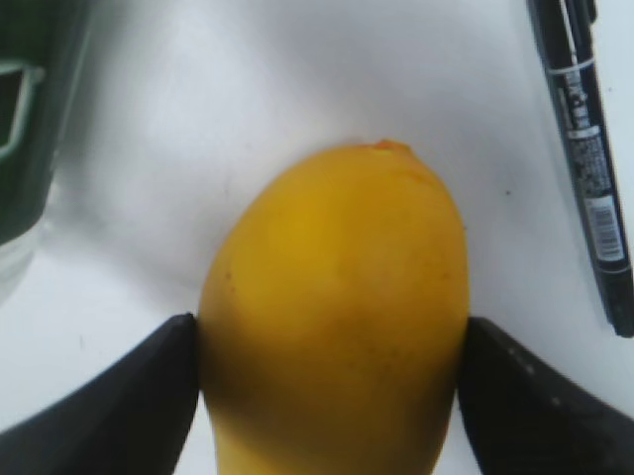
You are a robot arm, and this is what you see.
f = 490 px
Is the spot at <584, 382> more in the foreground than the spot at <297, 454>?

no

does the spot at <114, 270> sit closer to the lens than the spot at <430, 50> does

no

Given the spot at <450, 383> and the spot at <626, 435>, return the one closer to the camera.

Out of the spot at <450, 383> and the spot at <626, 435>, closest to the camera is the spot at <626, 435>.

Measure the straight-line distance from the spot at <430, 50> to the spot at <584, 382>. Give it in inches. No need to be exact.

The real-world distance between the spot at <430, 50> and the spot at <584, 382> is approximately 5in.

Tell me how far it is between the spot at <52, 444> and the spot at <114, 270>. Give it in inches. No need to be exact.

distance from the spot at <52, 444> to the spot at <114, 270> is roughly 3in

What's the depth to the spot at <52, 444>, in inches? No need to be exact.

The spot at <52, 444> is at a depth of 3in.

